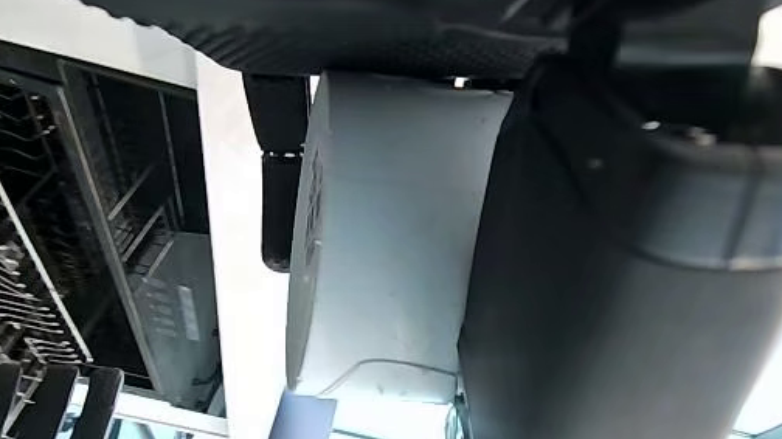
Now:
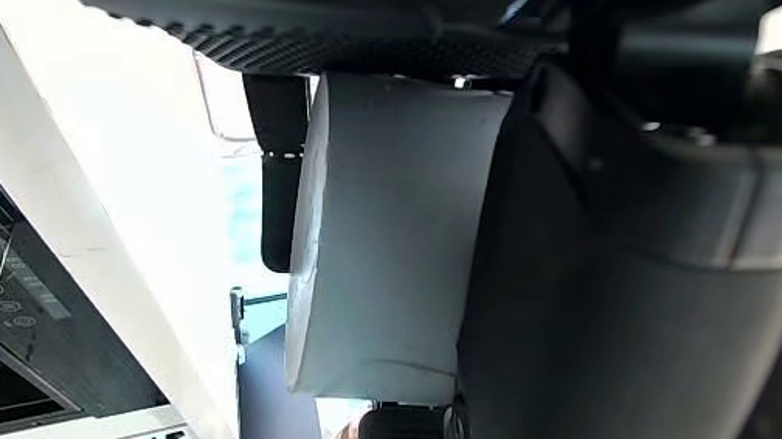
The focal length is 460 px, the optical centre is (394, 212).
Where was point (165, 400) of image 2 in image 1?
[223, 413]
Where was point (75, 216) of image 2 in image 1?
[244, 303]
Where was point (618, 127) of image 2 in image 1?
on the gripper
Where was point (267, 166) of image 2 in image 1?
on the gripper
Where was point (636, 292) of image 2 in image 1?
on the gripper
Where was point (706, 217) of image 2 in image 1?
on the gripper
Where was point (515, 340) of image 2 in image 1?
on the gripper
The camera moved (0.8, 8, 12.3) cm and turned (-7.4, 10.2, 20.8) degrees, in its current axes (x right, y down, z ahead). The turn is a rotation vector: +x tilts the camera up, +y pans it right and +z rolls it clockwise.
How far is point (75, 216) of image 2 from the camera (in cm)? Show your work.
Same point in image 1: (244, 303)
Lens distortion: small
Corrected for the turn = (244, 303) rotated by (7.4, -10.2, -20.8) degrees = (188, 312)
Disparity in x = 188 - 75 = 113 px
Pixels from centre = 188 - 394 = -206 px
Depth = (focal length × move right - pixels from centre × move ahead) / disparity = (460 × 0.8 - (-206) × 12.3) / 113 = (368 - (-2533.8)) / 113 = 2901.8 / 113 = 25.7 cm
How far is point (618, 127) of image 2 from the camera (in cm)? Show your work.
Same point in image 1: it moves with the camera, so can't triangulate
Depth by eye ≈ 4.5 cm
